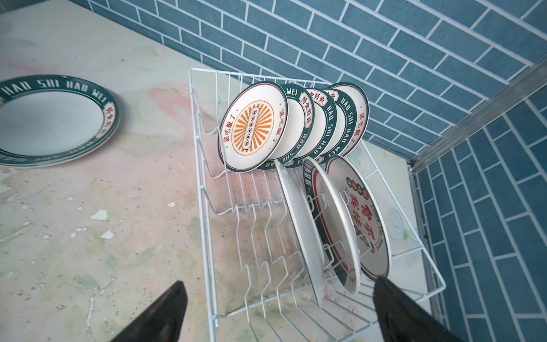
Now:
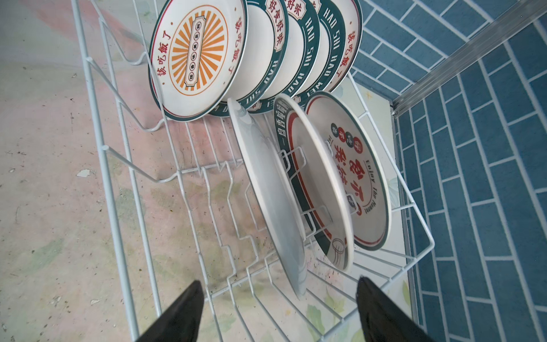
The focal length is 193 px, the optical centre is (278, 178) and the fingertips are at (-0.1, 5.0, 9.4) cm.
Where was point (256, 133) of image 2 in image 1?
[291, 181]
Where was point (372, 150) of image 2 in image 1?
[371, 196]
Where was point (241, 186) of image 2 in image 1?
[274, 223]
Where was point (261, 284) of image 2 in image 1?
[287, 308]
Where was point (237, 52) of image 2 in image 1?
[280, 129]
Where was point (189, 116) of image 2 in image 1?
[243, 169]
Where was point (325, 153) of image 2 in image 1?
[338, 201]
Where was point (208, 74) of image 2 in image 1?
[258, 142]
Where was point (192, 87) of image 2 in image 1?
[246, 150]
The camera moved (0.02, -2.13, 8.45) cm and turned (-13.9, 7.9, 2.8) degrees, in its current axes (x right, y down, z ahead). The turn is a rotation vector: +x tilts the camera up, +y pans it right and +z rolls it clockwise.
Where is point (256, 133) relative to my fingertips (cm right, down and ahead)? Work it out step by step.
Match in image 1: (291, 181)
Lens distortion: small
Corrected for the turn = (291, 181) rotated by (13.9, -7.9, -2.8) degrees = (263, 133)
Shift in x = 263 - 256 = 7 px, too small to triangulate
Estimated depth: about 14.6 cm
Right of the camera: about -1.6 cm
Down from the camera: about -3.2 cm
From the fingertips = (right, down, depth) - fingertips = (-1.6, -3.2, 14.6) - (-0.1, 5.0, 9.4) = (-1.5, -8.2, 5.2) cm
Between the fingers? no
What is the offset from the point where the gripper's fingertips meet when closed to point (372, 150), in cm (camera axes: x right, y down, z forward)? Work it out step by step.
Match in image 1: (371, 196)
Lens distortion: small
Corrected for the turn = (371, 196) rotated by (13.9, -7.9, -2.8) degrees = (340, 145)
Shift in x = 340 - 372 = -32 px
Pixels from centre = 340 - 278 = 62 px
Depth = (focal length * move right - pixels from centre * move ahead) / shift = (193 * 0.02 - 62 * 8.45) / (-32) = (3.86 - 523.9) / (-32) = -520.04 / (-32) = 16.3 cm
Right of the camera: about 7.9 cm
Down from the camera: about -2.2 cm
From the fingertips = (right, down, depth) - fingertips = (7.9, -2.2, 16.3) - (-0.1, 5.0, 9.4) = (8.0, -7.2, 6.9) cm
Between the fingers? no
